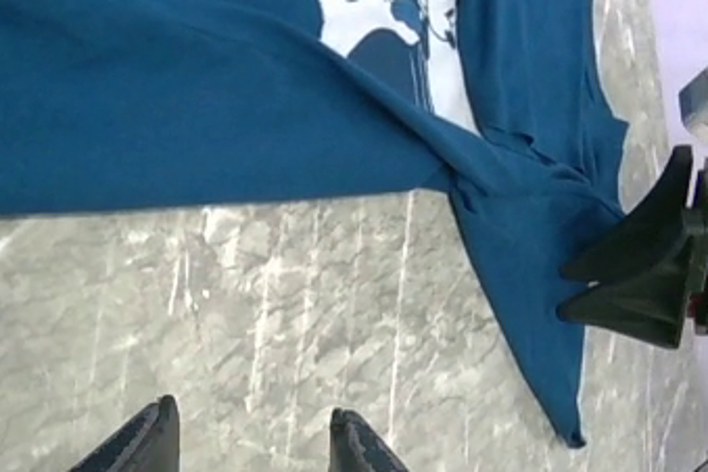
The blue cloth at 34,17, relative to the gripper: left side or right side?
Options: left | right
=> left
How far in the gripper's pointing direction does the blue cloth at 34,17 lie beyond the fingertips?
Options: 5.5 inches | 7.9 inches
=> 7.9 inches
